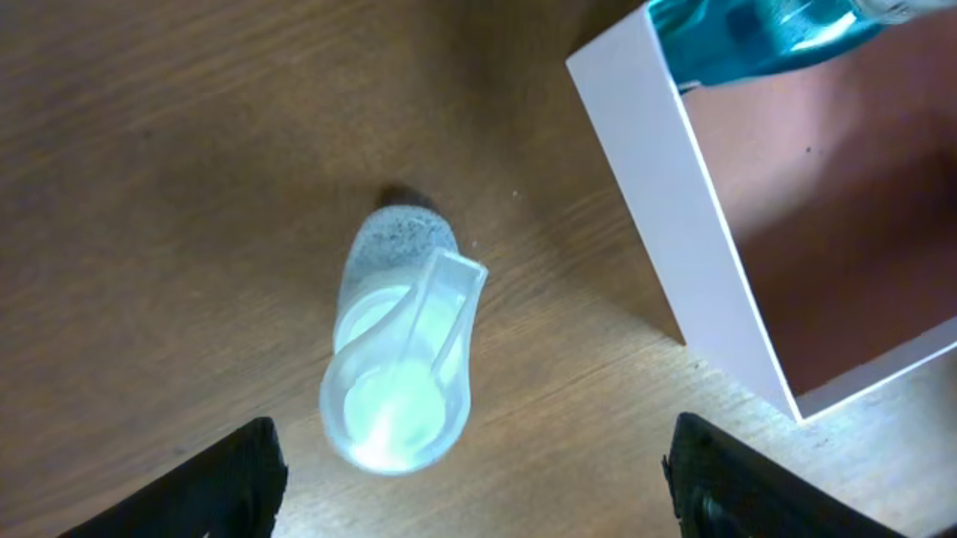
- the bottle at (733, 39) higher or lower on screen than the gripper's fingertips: higher
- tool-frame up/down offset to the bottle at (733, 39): 7.1 cm up
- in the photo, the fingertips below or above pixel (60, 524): above
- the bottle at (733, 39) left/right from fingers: 7.8 cm to the right
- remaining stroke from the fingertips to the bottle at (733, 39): 9.1 cm
